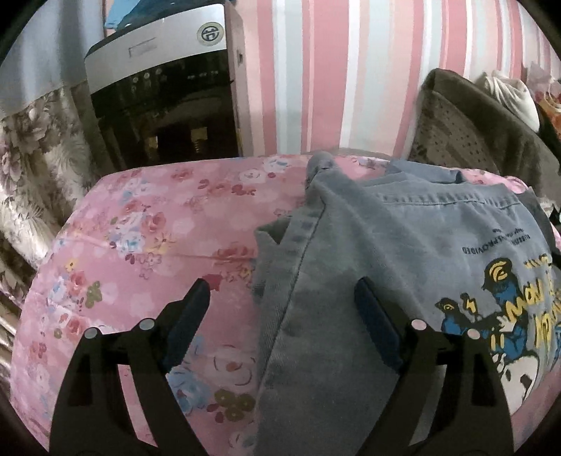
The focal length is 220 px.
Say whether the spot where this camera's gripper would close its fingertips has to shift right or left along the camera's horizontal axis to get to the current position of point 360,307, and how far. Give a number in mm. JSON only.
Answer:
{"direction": "right", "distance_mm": 43}

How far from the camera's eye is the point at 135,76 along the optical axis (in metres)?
0.293

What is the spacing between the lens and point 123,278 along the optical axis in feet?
0.541

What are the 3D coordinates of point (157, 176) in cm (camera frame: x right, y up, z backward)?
(-18.8, 7.4, -28.8)

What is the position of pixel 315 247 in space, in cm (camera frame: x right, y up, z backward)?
(2.2, -1.5, -13.8)

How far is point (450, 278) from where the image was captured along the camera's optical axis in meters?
0.122

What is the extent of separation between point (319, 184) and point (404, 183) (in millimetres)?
111

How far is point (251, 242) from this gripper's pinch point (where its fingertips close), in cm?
7.4

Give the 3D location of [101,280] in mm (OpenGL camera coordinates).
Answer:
(-182, -57, -159)

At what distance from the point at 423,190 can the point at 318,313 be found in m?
0.179

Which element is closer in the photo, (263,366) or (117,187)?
(263,366)

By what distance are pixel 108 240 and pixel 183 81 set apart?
0.333 m

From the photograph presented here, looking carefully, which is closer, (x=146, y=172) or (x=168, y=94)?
(x=146, y=172)

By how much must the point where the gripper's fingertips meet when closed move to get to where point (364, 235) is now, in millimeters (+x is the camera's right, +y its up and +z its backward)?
(59, 27, -12)

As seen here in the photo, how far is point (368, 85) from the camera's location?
599 millimetres

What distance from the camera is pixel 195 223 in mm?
216

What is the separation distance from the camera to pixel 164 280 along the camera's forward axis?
167 mm

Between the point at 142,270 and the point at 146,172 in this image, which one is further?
the point at 146,172

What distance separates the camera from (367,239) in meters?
0.140

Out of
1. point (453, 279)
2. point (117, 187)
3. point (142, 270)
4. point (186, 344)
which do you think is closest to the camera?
point (186, 344)

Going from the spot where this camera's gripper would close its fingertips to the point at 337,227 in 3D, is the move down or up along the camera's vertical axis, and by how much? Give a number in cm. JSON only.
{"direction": "up", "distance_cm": 3.3}

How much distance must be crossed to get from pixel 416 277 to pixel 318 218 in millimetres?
84

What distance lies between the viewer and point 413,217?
6.73 inches

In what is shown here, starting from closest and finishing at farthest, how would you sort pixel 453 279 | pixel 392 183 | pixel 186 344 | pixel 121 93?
1. pixel 186 344
2. pixel 453 279
3. pixel 392 183
4. pixel 121 93

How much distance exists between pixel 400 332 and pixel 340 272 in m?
0.063

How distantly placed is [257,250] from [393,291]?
0.392 feet

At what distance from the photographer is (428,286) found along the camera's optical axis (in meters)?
0.120
